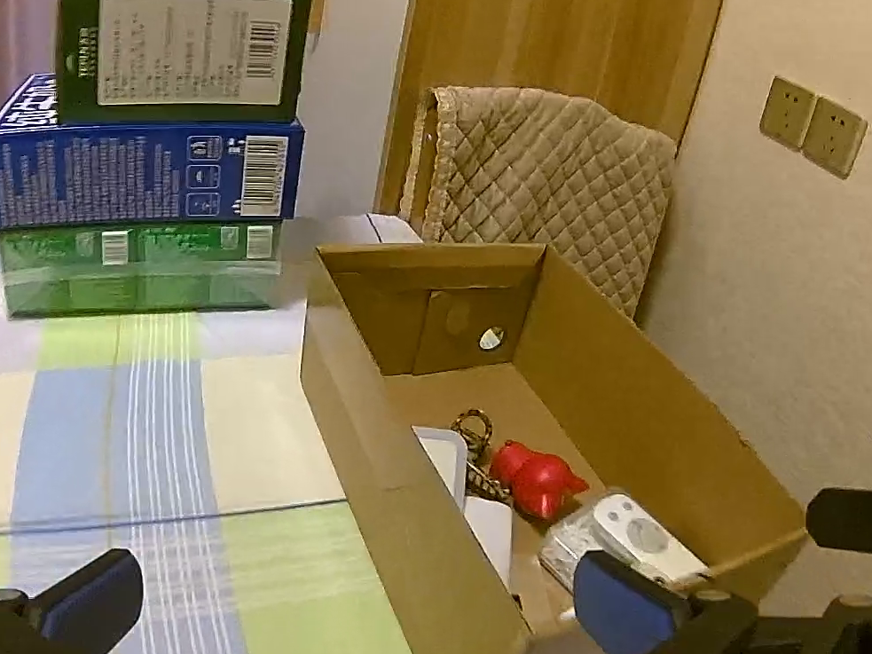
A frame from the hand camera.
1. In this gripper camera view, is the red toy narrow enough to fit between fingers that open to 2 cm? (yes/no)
no
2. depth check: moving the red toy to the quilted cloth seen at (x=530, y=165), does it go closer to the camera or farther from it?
farther
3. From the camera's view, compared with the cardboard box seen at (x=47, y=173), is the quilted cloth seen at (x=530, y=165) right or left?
right
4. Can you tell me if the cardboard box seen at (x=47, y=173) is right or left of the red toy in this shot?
left
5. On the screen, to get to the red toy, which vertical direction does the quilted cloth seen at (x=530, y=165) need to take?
down
